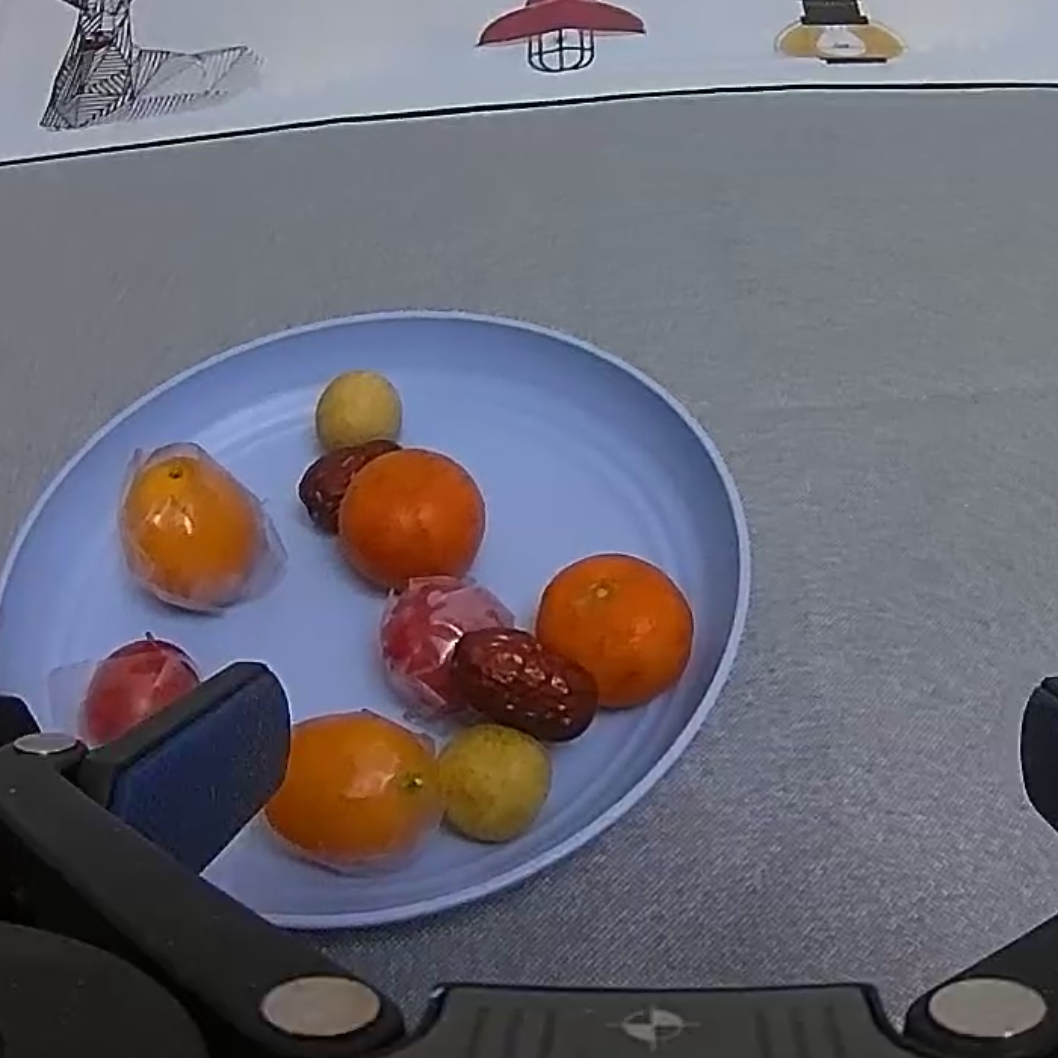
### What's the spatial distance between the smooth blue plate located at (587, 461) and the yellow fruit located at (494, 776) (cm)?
roughly 11.6 centimetres

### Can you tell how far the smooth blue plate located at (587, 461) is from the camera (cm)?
The depth is 32.7 centimetres.

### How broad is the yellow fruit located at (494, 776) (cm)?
Looks like 2.4 centimetres.

